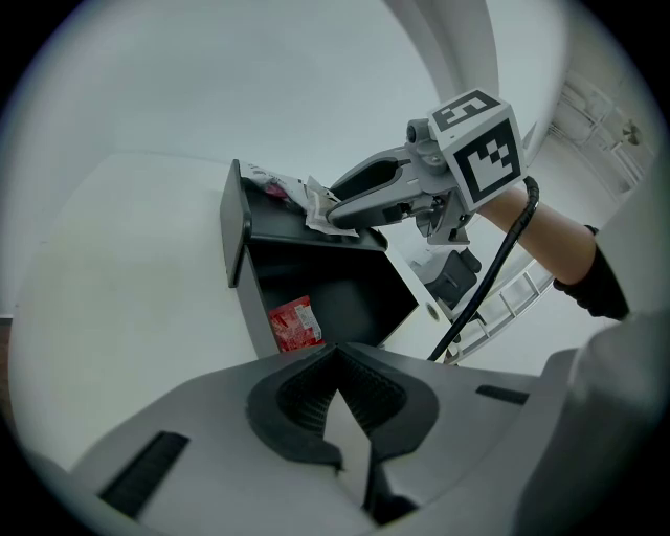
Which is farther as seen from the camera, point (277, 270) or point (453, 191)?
point (277, 270)

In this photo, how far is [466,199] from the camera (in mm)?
96

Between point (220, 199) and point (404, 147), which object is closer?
point (404, 147)

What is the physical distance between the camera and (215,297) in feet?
0.428

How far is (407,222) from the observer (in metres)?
1.029

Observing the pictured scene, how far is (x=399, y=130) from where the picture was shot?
1.389ft

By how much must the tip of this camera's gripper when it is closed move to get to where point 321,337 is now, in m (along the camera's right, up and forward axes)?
(-0.022, -0.023, 0.054)

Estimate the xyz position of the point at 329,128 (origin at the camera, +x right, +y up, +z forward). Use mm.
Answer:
(-15, 374, 341)

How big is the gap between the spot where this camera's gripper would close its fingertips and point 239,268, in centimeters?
11.0

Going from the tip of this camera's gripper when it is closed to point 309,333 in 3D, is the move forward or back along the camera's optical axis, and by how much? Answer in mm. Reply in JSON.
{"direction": "forward", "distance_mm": 44}

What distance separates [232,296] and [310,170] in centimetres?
43.1

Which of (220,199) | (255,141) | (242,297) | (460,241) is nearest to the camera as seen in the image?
(242,297)

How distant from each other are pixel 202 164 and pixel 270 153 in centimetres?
16.5

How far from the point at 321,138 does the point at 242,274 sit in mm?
430

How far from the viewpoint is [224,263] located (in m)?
0.158

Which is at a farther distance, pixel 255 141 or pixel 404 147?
pixel 255 141

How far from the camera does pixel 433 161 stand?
0.101 m

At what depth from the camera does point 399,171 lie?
0.433ft

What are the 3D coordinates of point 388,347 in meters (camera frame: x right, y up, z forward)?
(0.082, -0.121, 0.219)

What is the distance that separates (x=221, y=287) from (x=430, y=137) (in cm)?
24.7

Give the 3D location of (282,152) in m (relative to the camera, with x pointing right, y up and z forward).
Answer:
(-0.135, 0.298, 0.343)

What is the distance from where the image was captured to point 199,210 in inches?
6.89

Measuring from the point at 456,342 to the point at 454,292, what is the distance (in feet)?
1.723

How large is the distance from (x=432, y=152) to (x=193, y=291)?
0.813ft

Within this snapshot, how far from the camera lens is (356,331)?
0.662ft

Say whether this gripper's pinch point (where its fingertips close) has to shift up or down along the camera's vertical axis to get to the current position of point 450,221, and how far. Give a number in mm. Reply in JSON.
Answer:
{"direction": "up", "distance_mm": 96}

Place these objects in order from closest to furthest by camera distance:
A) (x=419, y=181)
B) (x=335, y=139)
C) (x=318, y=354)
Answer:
(x=318, y=354), (x=419, y=181), (x=335, y=139)
